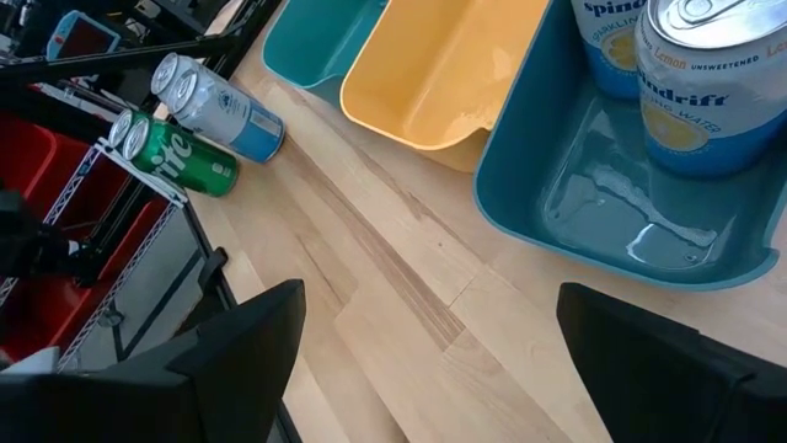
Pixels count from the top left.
Question: how far is the yellow tray at (433, 71) off the gripper centerline, left or right in cm?
Answer: It comes to 2.7 cm to the right.

Question: How far should you strafe to line up with the blue soda can at (214, 110) in cm?
Answer: Close to 20.4 cm to the left.

Question: For the next grasp on the blue tray at (574, 192), shift left or shift right?
Answer: Should be right.

Question: What's the forward offset of the blue tray at (574, 192) from the fingertips along the tool axis in cm?
Answer: 17.6 cm more.

Question: How much approach distance remains between the fingertips and the blue soda can at (214, 110) in cm?
Answer: The blue soda can at (214, 110) is 34.5 cm ahead.

